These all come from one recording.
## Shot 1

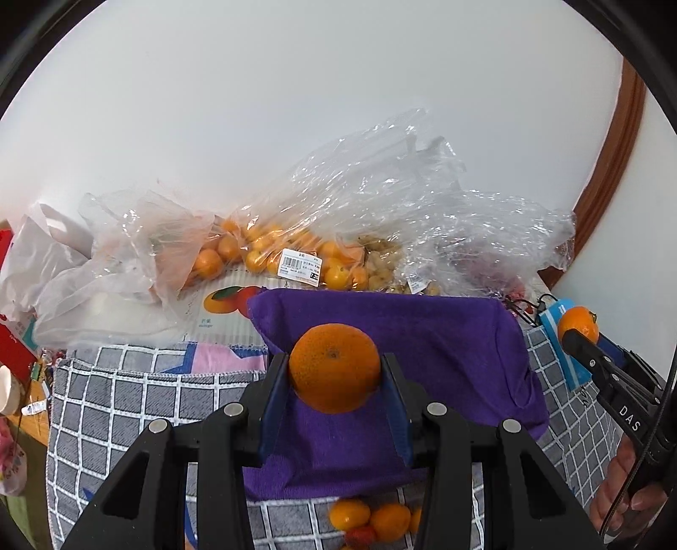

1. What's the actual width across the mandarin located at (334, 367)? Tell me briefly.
In reality, the mandarin located at (334, 367) is 3.8 cm wide.
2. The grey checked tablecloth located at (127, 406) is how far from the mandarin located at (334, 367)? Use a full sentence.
The actual distance between the mandarin located at (334, 367) and the grey checked tablecloth located at (127, 406) is close to 24.8 cm.
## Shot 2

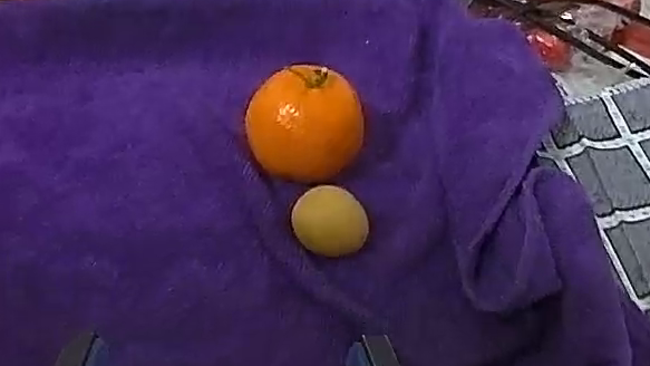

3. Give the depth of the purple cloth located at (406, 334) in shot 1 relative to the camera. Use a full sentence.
The picture puts the purple cloth located at (406, 334) in shot 1 at a depth of 31.0 cm.
